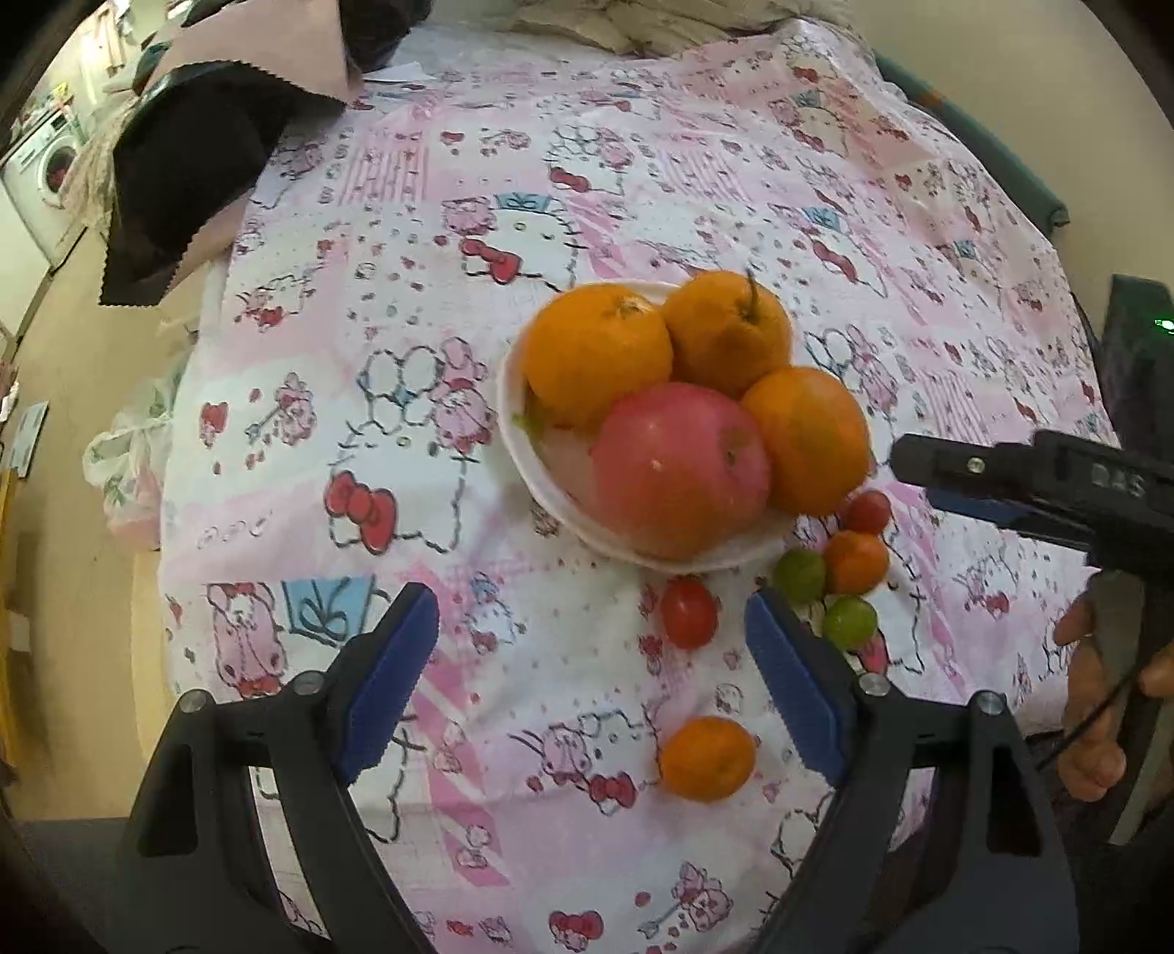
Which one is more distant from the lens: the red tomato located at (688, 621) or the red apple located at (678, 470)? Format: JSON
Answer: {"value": "red tomato"}
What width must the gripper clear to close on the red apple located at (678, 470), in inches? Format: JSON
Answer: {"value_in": 3.2}
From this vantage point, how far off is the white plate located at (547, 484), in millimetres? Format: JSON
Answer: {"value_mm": 226}
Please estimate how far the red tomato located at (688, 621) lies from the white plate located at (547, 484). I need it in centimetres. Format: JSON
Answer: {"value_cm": 9.8}
